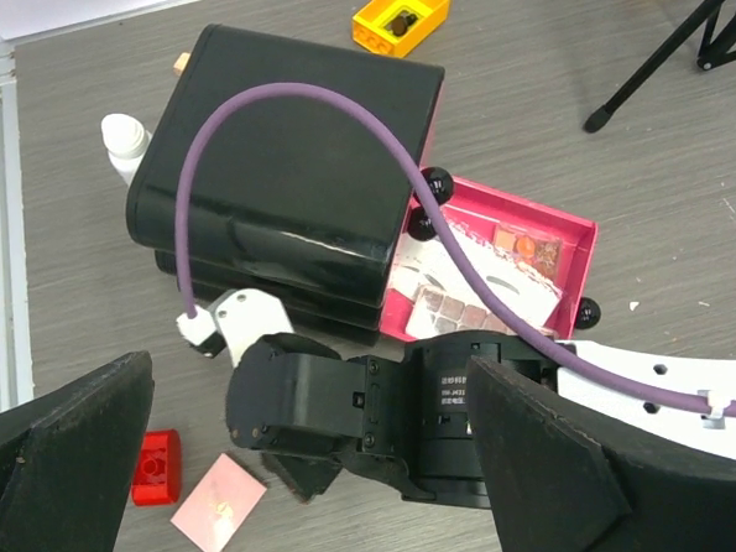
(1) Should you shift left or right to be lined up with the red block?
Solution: left
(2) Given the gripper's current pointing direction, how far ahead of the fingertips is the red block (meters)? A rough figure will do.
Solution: 0.10 metres
